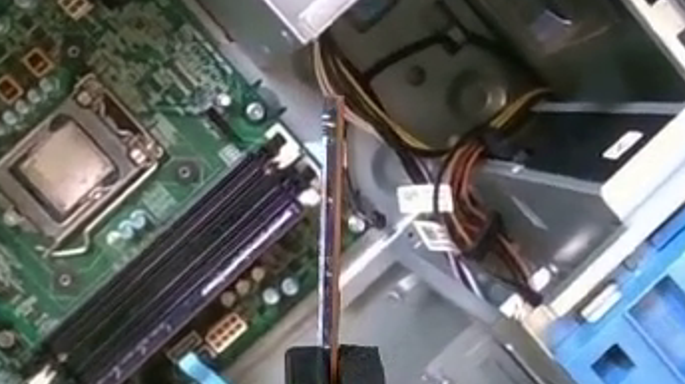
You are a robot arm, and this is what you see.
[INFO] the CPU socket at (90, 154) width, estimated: 6.8 cm
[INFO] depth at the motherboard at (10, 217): 36.1 cm
